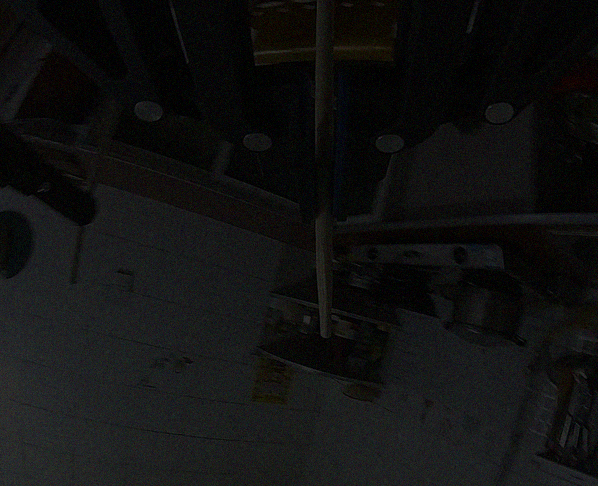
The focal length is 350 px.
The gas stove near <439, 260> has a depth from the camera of 1.02 m.
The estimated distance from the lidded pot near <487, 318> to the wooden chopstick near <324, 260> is 0.99 m.
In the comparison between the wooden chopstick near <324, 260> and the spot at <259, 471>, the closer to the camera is the wooden chopstick near <324, 260>.
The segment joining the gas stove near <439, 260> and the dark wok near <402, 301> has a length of 0.33 m.
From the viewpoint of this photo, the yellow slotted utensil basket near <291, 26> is 0.22 m away.
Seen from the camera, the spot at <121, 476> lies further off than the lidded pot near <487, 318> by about 0.60 m.
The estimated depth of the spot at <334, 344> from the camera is 1.78 m.
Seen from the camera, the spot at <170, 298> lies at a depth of 1.75 m.
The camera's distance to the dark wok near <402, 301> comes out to 1.29 m.
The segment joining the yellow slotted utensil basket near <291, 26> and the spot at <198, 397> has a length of 1.94 m.
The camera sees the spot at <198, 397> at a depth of 1.78 m.
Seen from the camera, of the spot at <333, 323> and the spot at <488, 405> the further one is the spot at <333, 323>.
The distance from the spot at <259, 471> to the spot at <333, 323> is 1.14 m.
